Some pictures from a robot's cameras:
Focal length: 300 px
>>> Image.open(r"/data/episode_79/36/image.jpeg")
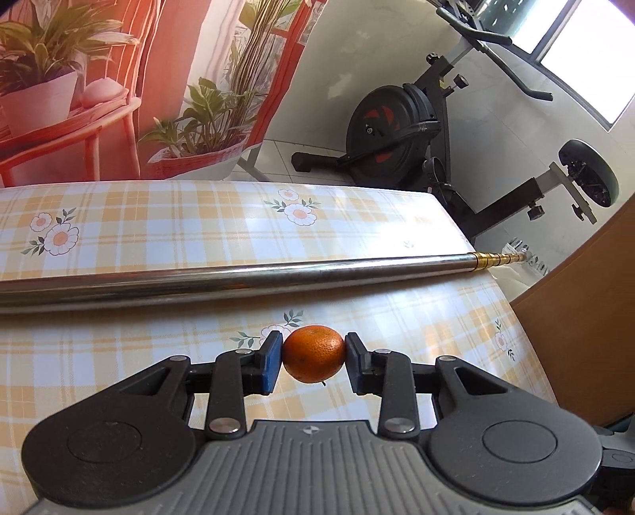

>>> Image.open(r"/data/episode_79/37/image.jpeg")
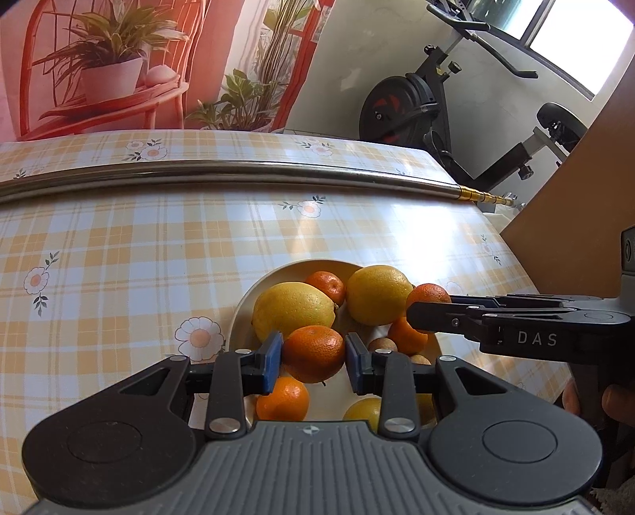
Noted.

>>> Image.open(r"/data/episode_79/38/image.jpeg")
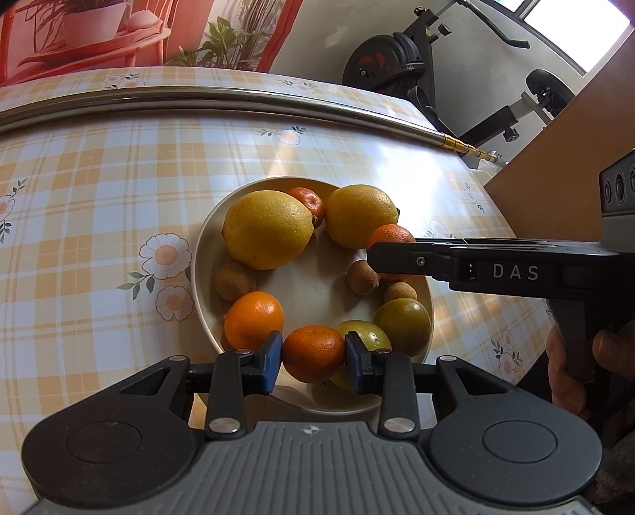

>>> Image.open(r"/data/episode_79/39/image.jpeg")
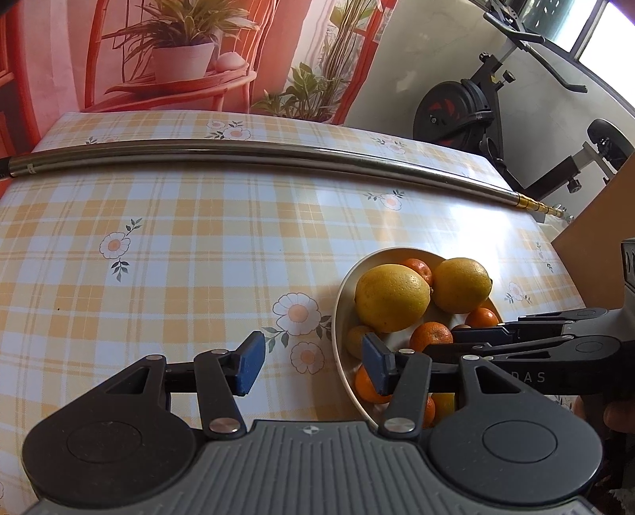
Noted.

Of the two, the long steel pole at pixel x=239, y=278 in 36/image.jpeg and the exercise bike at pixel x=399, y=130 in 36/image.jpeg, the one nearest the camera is the long steel pole.
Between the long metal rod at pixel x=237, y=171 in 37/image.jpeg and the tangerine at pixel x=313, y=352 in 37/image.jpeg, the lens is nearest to the tangerine.
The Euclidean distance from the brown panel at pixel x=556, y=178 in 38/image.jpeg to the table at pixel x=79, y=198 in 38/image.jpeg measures 69.8 cm.
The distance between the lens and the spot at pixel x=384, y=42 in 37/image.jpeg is 113.5 cm.
